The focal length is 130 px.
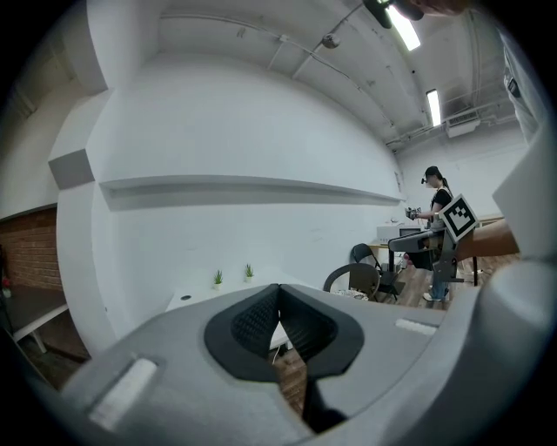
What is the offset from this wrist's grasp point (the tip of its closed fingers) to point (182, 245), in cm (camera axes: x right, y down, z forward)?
(-64.2, 10.6, 63.3)

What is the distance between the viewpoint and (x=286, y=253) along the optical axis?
3.609ft

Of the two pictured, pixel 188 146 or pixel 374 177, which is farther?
pixel 374 177

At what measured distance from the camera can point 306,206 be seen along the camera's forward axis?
1.263 m

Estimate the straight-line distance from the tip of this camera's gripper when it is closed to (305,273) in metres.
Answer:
1.169

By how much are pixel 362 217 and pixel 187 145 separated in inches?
85.61

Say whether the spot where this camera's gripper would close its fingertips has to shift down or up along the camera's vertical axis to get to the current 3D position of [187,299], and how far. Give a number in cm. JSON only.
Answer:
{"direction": "down", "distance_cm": 41.6}

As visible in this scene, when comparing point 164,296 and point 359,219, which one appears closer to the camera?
point 164,296

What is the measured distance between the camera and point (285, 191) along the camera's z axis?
116.8 cm

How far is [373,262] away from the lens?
1645 mm

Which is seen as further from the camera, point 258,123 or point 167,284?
point 258,123

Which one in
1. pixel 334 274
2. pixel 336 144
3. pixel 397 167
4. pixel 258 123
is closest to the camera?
pixel 258 123

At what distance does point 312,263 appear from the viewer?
1224mm

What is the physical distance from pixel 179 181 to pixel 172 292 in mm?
735

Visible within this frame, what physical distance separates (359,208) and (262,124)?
1.656 metres

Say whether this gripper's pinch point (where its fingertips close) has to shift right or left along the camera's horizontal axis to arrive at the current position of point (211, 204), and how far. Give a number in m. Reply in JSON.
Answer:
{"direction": "left", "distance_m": 0.486}

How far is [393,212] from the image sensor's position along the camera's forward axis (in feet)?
8.652

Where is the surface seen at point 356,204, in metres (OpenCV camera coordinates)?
(1.110, -0.240, 1.721)

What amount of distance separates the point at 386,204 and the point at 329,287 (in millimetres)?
2438

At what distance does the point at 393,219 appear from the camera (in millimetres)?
1788

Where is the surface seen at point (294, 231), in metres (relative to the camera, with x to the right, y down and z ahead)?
(0.139, 0.092, 1.163)

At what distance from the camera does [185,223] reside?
0.769 meters

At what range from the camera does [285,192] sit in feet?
3.810

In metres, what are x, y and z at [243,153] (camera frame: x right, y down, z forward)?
(-0.249, -0.469, 0.842)

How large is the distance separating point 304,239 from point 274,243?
30.6 cm

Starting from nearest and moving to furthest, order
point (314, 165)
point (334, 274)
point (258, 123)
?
point (258, 123), point (314, 165), point (334, 274)

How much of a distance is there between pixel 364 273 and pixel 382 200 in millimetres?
1985
